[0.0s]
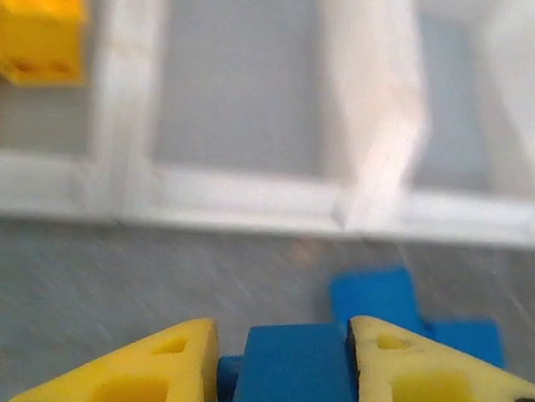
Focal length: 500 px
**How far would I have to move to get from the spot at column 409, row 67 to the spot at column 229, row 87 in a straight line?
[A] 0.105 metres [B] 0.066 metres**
A

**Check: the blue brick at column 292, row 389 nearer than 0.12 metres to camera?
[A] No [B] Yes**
B

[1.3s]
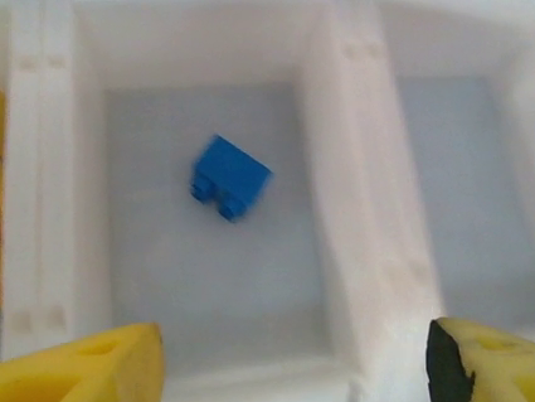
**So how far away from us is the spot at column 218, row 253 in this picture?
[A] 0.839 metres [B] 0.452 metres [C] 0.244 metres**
C

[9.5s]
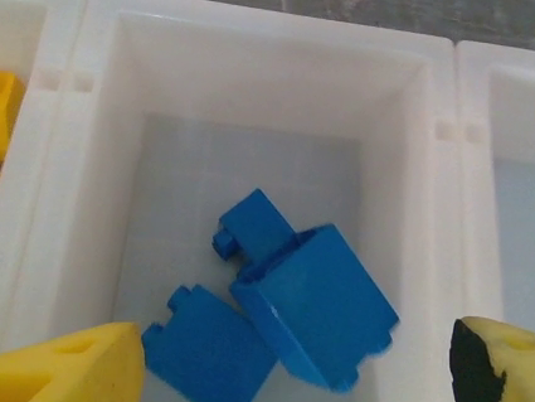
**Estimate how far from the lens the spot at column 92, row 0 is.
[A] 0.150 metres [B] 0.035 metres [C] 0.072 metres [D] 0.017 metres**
A

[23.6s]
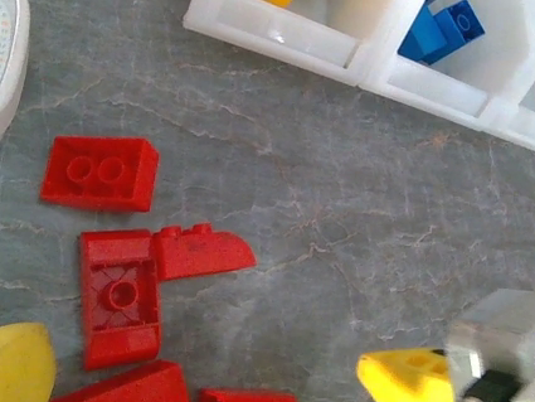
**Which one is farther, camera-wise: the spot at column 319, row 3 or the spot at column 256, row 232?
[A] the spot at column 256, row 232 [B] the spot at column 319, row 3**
B

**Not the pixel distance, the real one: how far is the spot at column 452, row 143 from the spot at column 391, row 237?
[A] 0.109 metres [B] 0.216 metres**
A

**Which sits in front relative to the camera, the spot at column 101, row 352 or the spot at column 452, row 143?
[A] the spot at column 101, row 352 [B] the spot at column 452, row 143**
A

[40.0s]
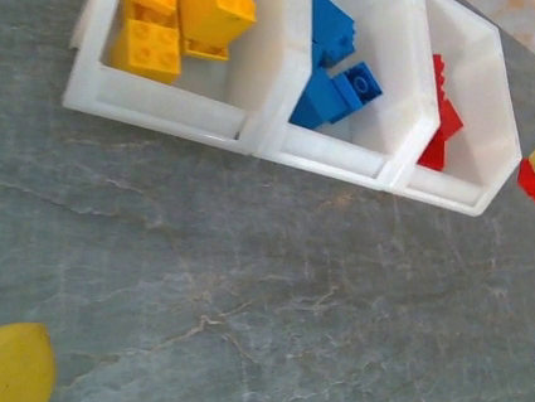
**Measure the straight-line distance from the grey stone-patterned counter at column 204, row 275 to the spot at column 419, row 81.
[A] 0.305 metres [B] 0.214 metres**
B

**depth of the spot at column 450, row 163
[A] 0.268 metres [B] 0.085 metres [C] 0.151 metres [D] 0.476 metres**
D

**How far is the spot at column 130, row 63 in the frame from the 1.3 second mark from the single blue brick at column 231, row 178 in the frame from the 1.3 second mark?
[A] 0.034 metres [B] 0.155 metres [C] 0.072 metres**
C

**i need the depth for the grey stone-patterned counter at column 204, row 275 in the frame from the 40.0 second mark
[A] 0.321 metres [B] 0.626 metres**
A

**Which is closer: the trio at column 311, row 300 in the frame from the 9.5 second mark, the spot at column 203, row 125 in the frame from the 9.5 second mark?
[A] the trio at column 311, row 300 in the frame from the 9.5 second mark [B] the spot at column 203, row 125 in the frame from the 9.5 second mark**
A

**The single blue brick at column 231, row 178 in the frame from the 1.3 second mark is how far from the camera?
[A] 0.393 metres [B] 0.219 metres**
B

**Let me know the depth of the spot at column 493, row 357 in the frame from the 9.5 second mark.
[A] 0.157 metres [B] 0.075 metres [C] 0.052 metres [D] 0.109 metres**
B

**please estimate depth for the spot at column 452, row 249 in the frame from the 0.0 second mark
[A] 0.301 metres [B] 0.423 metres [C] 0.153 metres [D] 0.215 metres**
A

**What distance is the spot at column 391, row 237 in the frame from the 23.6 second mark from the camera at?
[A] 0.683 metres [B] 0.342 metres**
B

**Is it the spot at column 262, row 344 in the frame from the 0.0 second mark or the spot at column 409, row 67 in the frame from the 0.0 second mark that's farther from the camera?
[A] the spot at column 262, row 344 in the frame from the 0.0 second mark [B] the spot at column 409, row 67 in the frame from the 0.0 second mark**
B

